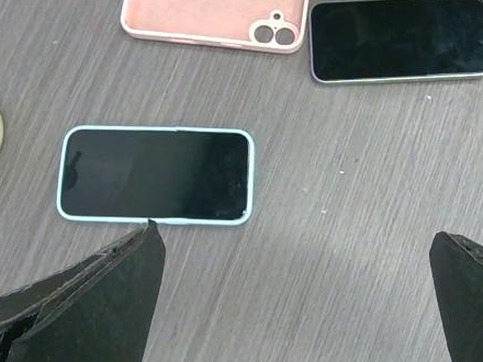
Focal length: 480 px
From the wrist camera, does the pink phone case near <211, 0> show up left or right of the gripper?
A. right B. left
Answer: B
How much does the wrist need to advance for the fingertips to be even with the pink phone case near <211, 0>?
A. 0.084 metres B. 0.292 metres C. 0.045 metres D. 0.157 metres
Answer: B
